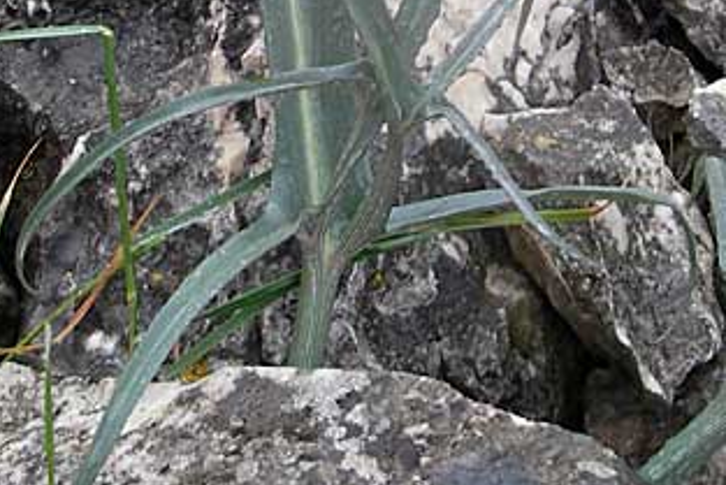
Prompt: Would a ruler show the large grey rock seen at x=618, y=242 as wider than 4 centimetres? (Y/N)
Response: Y

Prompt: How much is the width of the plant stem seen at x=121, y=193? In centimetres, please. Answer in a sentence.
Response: The estimated width of the plant stem seen at x=121, y=193 is 0.3 centimetres.

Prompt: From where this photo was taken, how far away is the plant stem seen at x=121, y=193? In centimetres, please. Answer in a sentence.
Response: From the viewpoint of this photo, the plant stem seen at x=121, y=193 is 67.0 centimetres away.

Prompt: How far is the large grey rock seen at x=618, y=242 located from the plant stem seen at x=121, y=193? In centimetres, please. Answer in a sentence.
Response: Between the large grey rock seen at x=618, y=242 and the plant stem seen at x=121, y=193, the distance is 17.9 centimetres.

